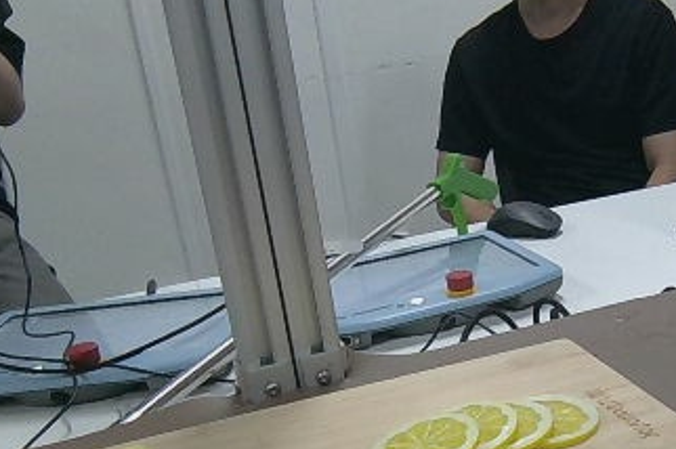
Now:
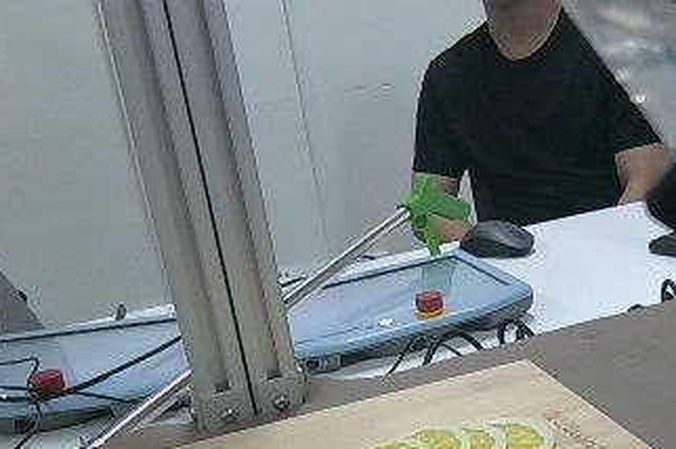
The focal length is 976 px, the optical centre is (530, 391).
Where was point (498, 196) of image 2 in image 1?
[522, 177]
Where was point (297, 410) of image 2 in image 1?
[339, 384]
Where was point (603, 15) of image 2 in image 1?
moved
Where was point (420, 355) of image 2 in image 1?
[455, 333]
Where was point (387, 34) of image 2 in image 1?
[412, 13]
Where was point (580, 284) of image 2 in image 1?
[609, 265]
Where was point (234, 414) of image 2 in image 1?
[277, 387]
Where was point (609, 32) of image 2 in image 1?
moved
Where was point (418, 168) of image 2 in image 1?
[444, 148]
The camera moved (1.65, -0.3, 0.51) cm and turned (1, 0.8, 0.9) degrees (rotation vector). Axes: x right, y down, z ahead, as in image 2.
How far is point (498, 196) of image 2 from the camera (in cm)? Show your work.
Same point in image 1: (522, 177)
Lens distortion: small
Corrected for the turn = (522, 177) rotated by (-1, -0.8, -0.9) degrees = (505, 195)
Parallax in x = 505 - 498 = 7 px, too small to triangulate
Depth by eye ≈ 189.1 cm
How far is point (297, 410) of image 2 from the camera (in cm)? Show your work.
Same point in image 1: (339, 384)
Lens distortion: small
Corrected for the turn = (339, 384) rotated by (-1, -0.8, -0.9) degrees = (325, 404)
Parallax in x = 325 - 297 = 28 px
Pixels from centre = 325 - 530 = -205 px
Depth = (focal length * move right - pixels from centre * move ahead) / parallax = (976 * 1.65 - (-205) * 0.51) / 28 = (1610.4 - (-104.55)) / 28 = 1714.95 / 28 = 61.2 cm
